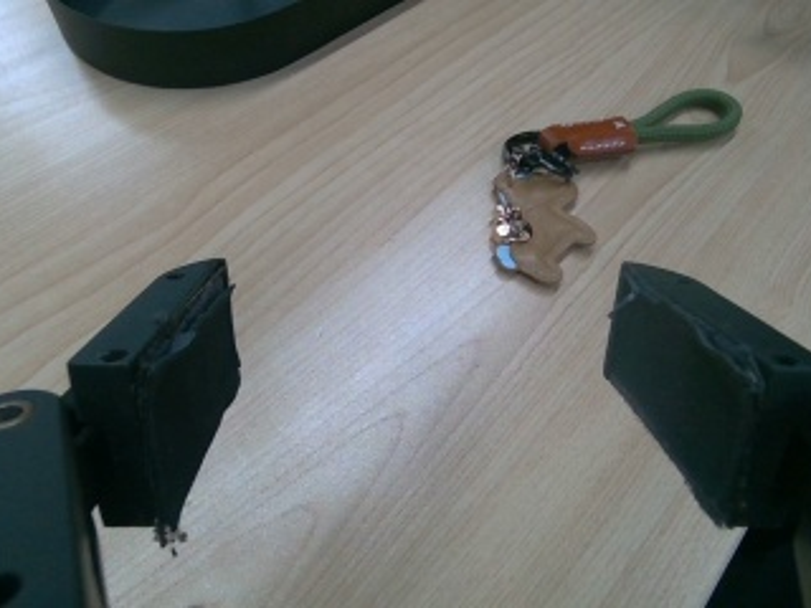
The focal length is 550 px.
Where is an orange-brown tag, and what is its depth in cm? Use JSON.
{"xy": [599, 140], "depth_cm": 23.7}
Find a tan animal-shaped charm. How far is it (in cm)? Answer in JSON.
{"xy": [538, 231], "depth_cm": 22.0}
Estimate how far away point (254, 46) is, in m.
0.26
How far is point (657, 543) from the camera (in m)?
0.16
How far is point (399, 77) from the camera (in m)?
0.27
